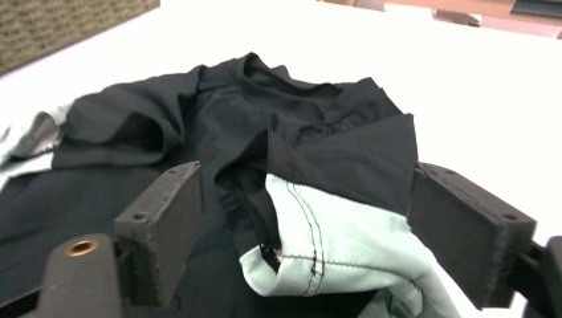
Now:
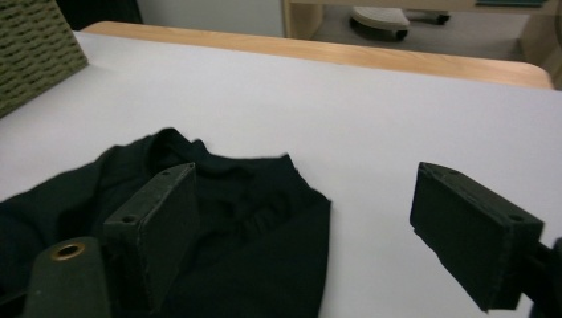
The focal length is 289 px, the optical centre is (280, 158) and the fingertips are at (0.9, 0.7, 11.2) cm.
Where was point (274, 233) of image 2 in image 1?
[365, 128]
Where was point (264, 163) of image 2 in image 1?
[348, 84]
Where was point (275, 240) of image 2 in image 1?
[368, 132]
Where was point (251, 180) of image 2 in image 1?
[338, 94]
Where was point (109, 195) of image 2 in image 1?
[206, 96]
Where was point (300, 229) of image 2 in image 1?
[389, 128]
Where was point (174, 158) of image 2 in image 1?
[261, 75]
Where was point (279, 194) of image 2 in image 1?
[366, 103]
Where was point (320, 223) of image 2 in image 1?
[404, 125]
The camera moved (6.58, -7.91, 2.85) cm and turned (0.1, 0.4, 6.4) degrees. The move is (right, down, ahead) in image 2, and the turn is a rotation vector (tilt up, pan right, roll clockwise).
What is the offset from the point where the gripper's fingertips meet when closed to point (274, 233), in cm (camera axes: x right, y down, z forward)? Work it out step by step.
Same point in image 1: (365, 128)
Lens distortion: small
Without the rotation = (365, 128) rotated by (-0.1, -0.4, -6.4) degrees = (359, 119)
Shift in y = 119 - 233 = -114 px
Pixels from centre = 119 - 158 = -39 px
Depth = (focal length × move down - pixels from centre × move ahead) / shift = (289 × (-7.91) - (-39) × 2.85) / (-114) = (-2285.99 - (-111.15)) / (-114) = -2174.84 / (-114) = 19.1 cm
Right of the camera = (x - centre x) × depth / focal length = (274 - 280) × 19.1 / 289 = -0.4 cm
Down from the camera = (y - centre y) × depth / focal length = (233 - 158) × 19.1 / 289 = 5.0 cm
Offset = (right, down, depth) - fingertips = (-0.4, 5.0, 19.1) - (0.9, 0.7, 11.2) = (-1.3, 4.3, 7.9) cm
Between the fingers? no
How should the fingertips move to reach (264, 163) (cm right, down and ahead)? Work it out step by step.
Same point in image 1: (348, 84)
Lens distortion: small
Without the rotation = (348, 84) rotated by (-0.1, -0.4, -6.4) degrees = (337, 78)
Shift in y = 78 - 163 = -85 px
Pixels from centre = 78 - 158 = -80 px
Depth = (focal length × move down - pixels from centre × move ahead) / shift = (289 × (-7.91) - (-80) × 2.85) / (-85) = (-2285.99 - (-228)) / (-85) = -2057.99 / (-85) = 24.2 cm
Right of the camera = (x - centre x) × depth / focal length = (264 - 280) × 24.2 / 289 = -1.3 cm
Down from the camera = (y - centre y) × depth / focal length = (163 - 158) × 24.2 / 289 = 0.4 cm
Offset = (right, down, depth) - fingertips = (-1.3, 0.4, 24.2) - (0.9, 0.7, 11.2) = (-2.2, -0.3, 13.0) cm
Between the fingers? no
